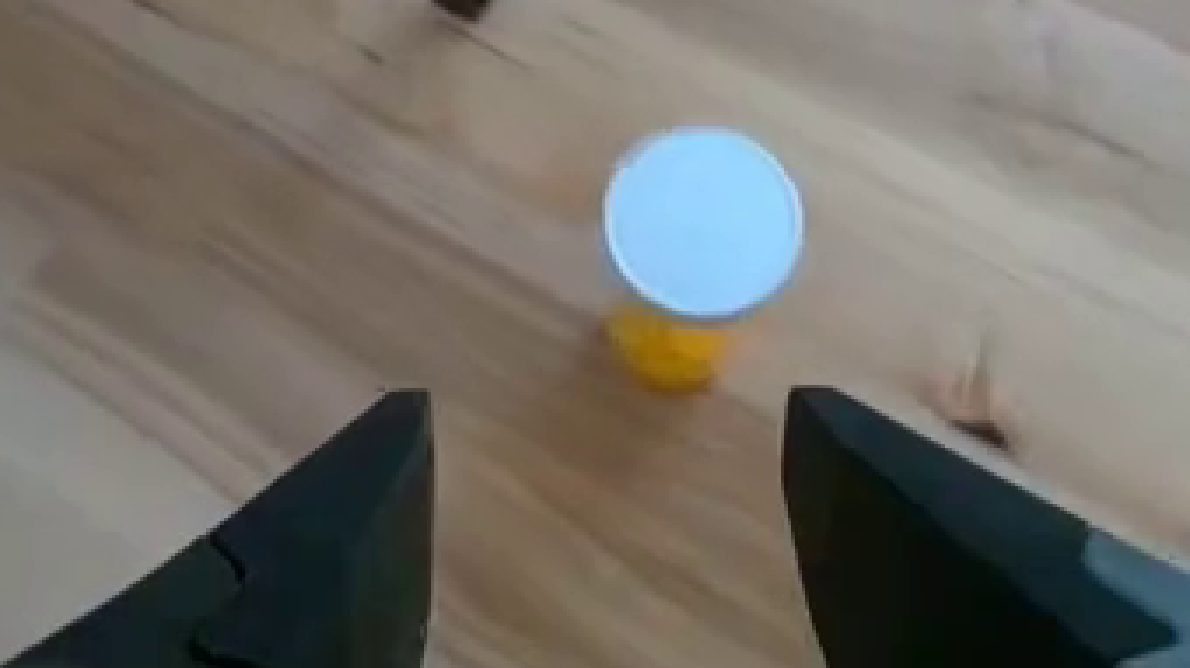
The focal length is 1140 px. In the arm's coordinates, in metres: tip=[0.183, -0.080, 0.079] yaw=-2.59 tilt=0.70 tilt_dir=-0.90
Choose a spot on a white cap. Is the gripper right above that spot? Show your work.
White cap: pixel (701, 201)
Where the gripper would land: (631, 522)
Offset right in the image ≈ 0.010 m
Offset up in the image ≈ 0.036 m
Image right, in the arm's axes = (cos(yaw), sin(yaw)) = (cos(-2.59), sin(-2.59)) = (-0.852, -0.524)
Image up, in the arm's axes = (-sin(yaw), cos(yaw)) = (0.524, -0.852)
Move = offset right × image right + offset up × image up = 0.010 × (-0.852, -0.524) + 0.036 × (0.524, -0.852) = (0.010, -0.036) m
Target = tip + move = (0.183, -0.080) + (0.010, -0.036) = (0.193, -0.116) m
Distance to move = √(0.010² + (-0.036)²) = 0.037 m
Lined up (within 0.02 m)? 0.037 ≥ 0.02, so no
